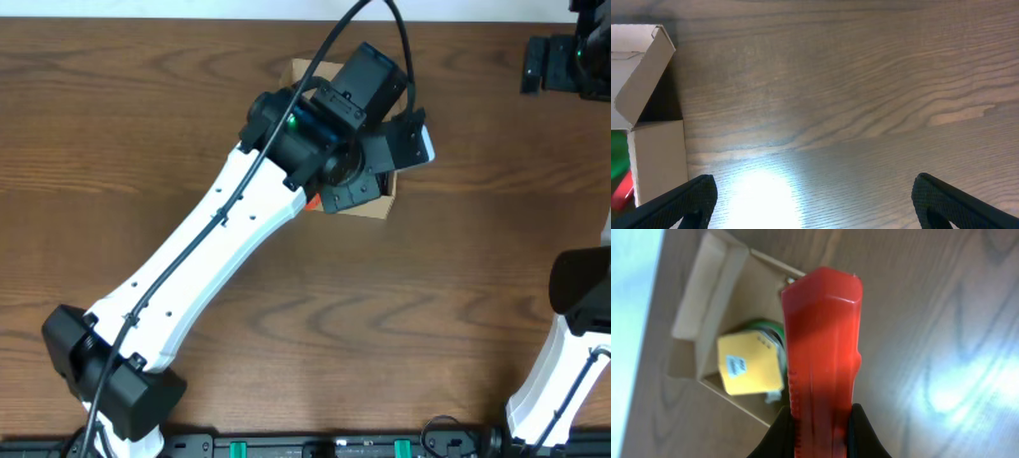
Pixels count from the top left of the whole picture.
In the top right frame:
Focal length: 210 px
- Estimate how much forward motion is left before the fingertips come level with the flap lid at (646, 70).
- 171 millimetres
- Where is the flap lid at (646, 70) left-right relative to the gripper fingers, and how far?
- left by 200 millimetres
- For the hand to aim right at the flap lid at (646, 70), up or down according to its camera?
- up
